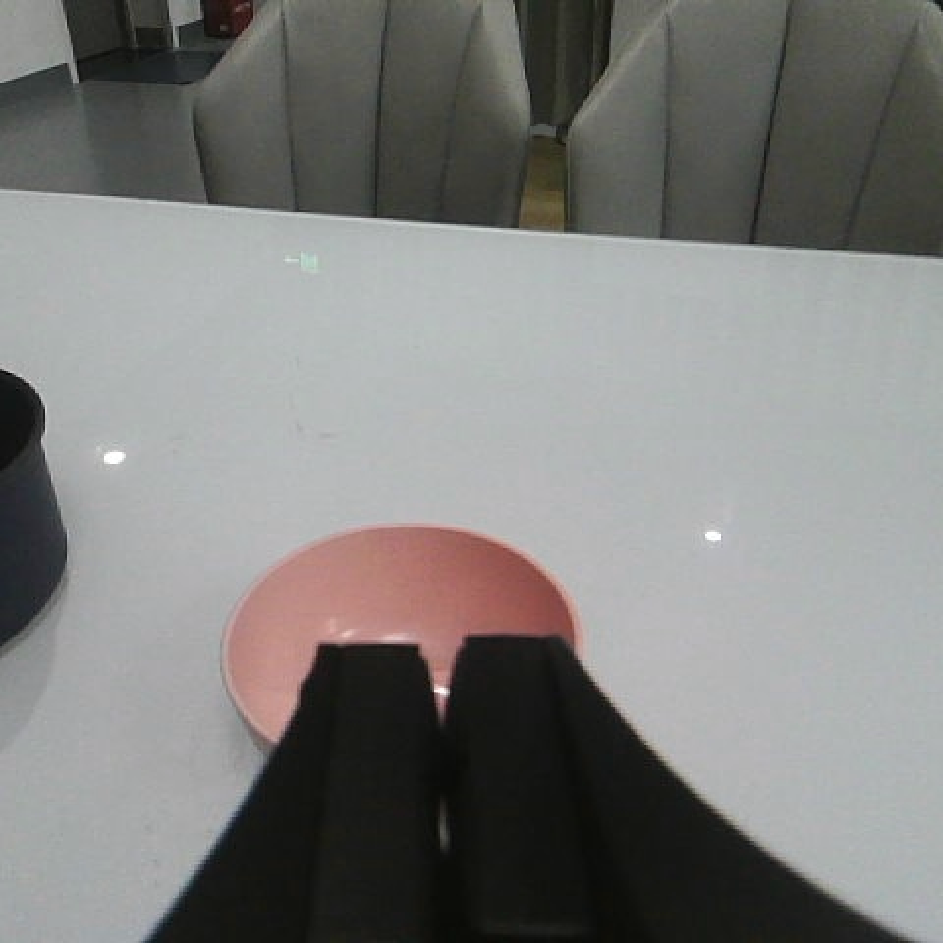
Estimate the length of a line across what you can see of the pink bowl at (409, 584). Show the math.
Real size: about 13.4 cm
Edges: (222, 657), (555, 581)
Size in pixels = sqrt((555 - 222)^2 + (657 - 581)^2) = 342 px
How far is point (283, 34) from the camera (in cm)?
134.6
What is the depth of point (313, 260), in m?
0.855
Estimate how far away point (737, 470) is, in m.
0.557
